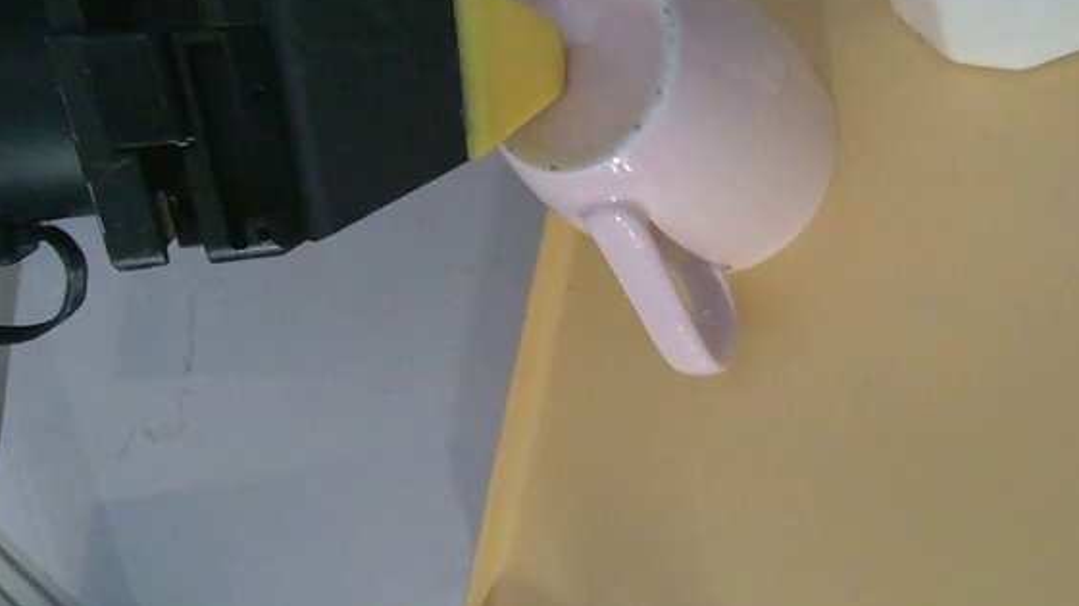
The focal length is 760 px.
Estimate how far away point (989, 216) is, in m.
0.220
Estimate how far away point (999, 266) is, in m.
0.220
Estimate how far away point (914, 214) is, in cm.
23.0
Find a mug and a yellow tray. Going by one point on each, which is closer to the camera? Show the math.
Mug: at (685, 145), depth: about 17.3 cm
Yellow tray: at (928, 478), depth: about 23.2 cm
Depths: 17.3 < 23.2
Closer to the camera: mug
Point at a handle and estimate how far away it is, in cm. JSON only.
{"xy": [679, 295], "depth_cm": 19.9}
